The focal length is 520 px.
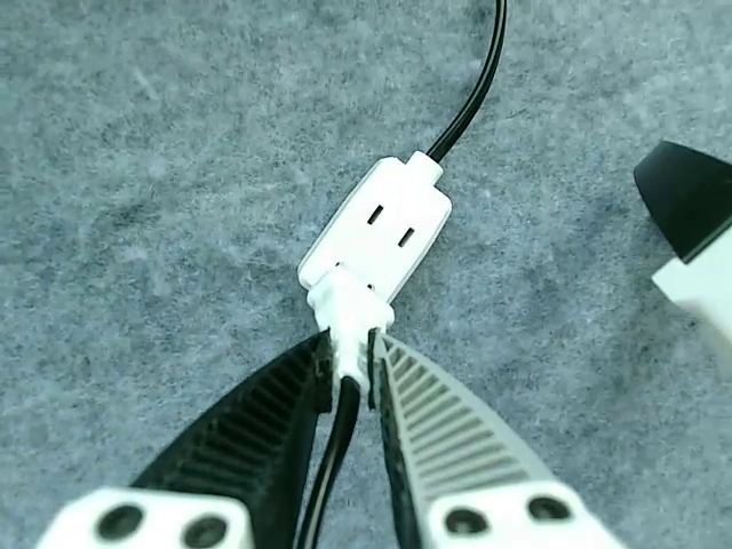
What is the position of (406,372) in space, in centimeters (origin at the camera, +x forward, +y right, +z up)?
(11.5, 0.9, -2.2)

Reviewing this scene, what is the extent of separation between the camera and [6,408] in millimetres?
160

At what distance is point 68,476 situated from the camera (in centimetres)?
16.6

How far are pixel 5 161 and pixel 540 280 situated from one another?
16.4 centimetres

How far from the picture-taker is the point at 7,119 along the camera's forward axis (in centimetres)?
14.5

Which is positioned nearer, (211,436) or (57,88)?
(211,436)

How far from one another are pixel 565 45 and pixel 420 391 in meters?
0.115

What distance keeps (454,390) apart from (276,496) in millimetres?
41

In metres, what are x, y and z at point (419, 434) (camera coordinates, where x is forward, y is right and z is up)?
(0.095, 0.010, -0.029)

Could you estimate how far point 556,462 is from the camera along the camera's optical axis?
0.184m

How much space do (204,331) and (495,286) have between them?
0.310 ft

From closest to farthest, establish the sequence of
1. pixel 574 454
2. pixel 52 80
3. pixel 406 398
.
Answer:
pixel 406 398 < pixel 52 80 < pixel 574 454

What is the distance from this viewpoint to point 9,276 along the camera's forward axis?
153 mm

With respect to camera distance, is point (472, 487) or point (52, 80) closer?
point (472, 487)

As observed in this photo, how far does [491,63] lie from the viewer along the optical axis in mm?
152

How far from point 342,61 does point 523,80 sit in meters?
0.054

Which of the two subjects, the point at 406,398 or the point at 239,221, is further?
the point at 239,221

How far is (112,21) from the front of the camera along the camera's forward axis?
0.471ft

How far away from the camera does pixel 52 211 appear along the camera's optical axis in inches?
5.94

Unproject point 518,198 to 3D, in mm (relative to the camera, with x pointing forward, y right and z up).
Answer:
(163, 48, 24)

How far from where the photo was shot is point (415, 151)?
157 millimetres

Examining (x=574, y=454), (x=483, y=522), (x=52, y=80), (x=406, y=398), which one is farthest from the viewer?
(x=574, y=454)

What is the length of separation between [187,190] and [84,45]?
4.8 centimetres
